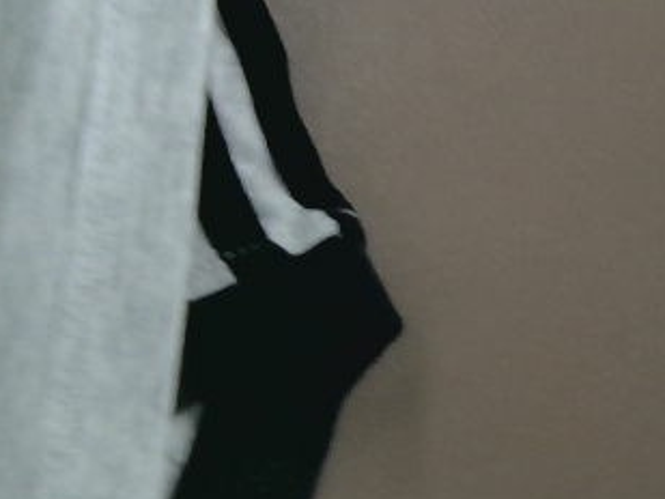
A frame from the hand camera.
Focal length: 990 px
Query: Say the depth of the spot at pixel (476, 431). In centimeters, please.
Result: About 22.6 centimeters
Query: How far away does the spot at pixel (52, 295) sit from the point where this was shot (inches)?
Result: About 7.6 inches
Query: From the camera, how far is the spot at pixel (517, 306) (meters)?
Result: About 0.236 meters
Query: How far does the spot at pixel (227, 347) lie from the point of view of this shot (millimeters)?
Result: About 206 millimeters
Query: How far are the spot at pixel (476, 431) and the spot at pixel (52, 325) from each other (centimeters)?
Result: About 9.4 centimeters
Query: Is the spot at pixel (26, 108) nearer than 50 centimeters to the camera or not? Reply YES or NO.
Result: YES
